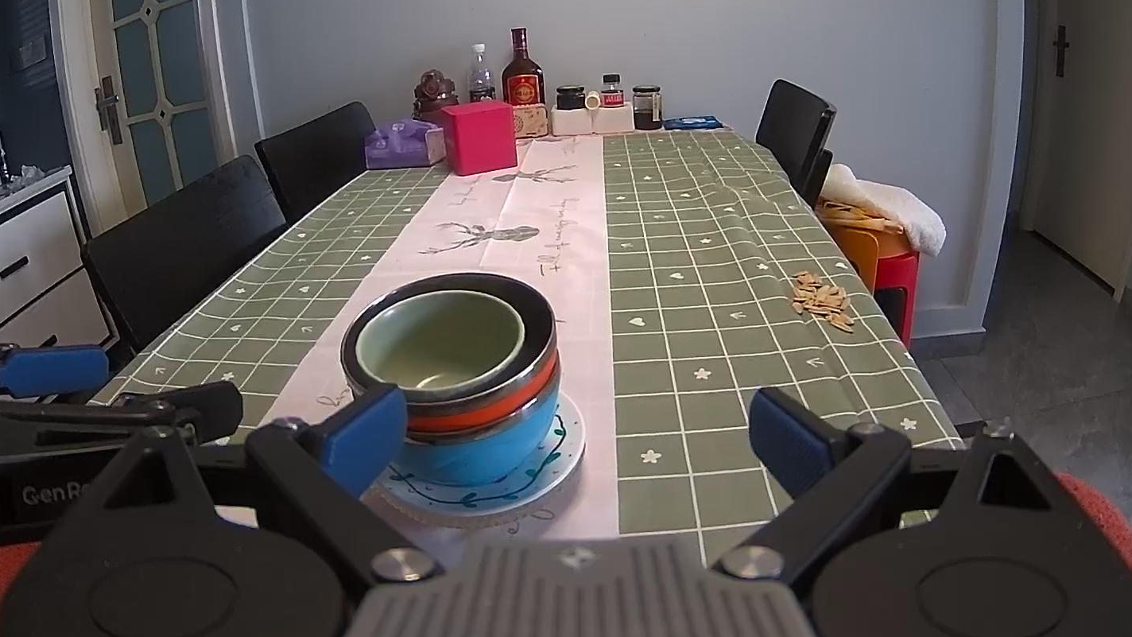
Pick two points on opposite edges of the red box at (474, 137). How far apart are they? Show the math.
Physical size: about 13.5 cm
Edges: (444, 142), (513, 131)
Size in the image = sqrt((513 - 444)^2 + (142 - 131)^2) = 70 px
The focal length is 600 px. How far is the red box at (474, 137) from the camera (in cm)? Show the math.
Depth = focal length * physical size / size in the image = 600 * 13.5 / 70 = 115.7 cm
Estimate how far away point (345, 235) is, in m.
0.86
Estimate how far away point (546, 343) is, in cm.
33.1
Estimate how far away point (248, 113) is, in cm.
150.7
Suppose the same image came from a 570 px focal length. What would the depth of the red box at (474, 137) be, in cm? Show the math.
Depth = focal length * physical size / size in the image = 570 * 13.5 / 70 = 109.9 cm
